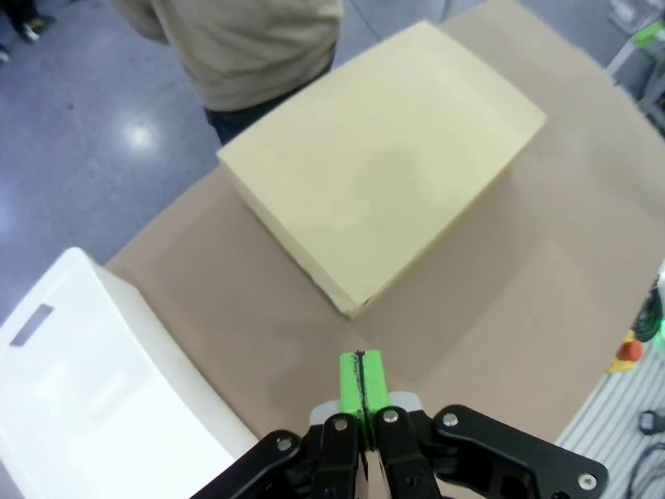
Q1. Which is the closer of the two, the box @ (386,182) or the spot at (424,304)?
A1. box @ (386,182)

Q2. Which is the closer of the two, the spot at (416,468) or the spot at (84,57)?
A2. spot at (416,468)

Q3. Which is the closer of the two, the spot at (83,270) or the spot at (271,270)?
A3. spot at (83,270)

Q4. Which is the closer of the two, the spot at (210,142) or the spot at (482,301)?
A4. spot at (482,301)

